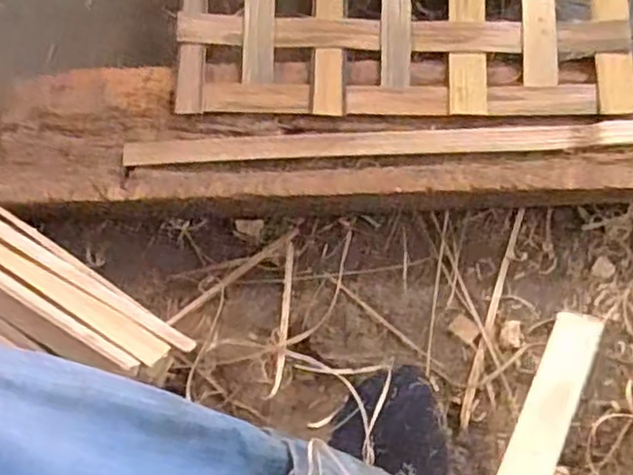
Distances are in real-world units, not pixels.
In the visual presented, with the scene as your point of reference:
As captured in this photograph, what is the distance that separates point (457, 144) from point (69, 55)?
34.7 cm

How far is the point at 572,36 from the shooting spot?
0.526 m

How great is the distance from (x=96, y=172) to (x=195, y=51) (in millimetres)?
120

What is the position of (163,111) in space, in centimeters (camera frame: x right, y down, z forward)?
(-11.7, -9.7, 54.0)

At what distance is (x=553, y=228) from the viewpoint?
0.545 meters

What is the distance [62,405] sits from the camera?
0.336 meters

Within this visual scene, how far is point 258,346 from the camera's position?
1.779 ft

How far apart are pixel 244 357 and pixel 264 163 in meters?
0.150

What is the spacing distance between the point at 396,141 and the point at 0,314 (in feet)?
0.999

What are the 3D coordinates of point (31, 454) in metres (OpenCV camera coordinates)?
(-0.122, 0.093, 0.304)

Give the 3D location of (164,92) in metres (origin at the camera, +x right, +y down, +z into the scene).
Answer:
(-0.117, -0.112, 0.544)

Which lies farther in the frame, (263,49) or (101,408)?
(263,49)

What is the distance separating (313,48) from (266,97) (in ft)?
0.174

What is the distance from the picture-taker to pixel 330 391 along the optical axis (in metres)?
0.541

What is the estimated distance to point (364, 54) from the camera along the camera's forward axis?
0.537m

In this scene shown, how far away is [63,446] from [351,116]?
315 mm

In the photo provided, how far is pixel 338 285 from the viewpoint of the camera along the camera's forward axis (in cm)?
54.4

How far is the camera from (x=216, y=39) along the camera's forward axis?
541mm

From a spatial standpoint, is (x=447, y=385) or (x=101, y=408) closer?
(x=101, y=408)

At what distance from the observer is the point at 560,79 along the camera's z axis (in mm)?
527

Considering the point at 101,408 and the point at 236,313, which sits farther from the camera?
the point at 236,313
